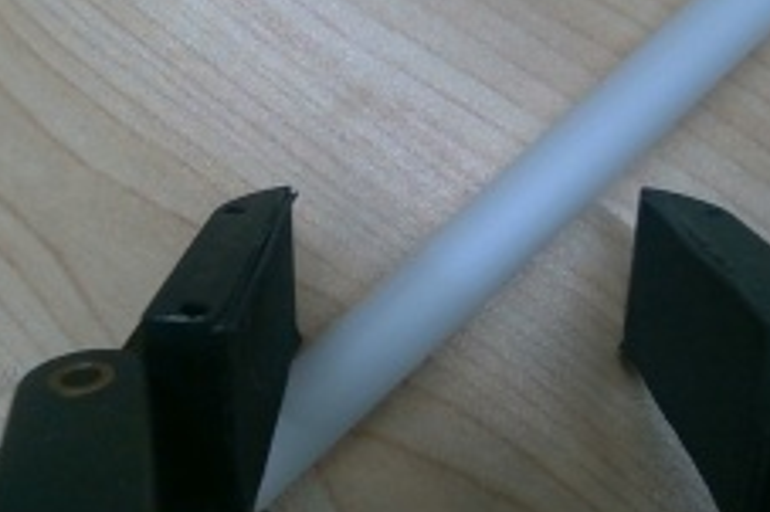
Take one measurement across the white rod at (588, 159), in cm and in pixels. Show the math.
Actual span ≈ 1.1 cm
Endpoints: (558, 126), (608, 180)
Span in the image = √((608 - 558)² + (180 - 126)²) = 74 px
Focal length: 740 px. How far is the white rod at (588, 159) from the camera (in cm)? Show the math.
Depth = focal length × actual span / span in the image = 740 × 1.1 / 74 = 11.0 cm
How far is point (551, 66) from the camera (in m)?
0.119
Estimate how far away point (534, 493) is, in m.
0.107
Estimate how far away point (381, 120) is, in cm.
11.7
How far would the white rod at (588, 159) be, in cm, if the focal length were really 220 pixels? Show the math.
Depth = focal length × actual span / span in the image = 220 × 1.1 / 74 = 3.3 cm
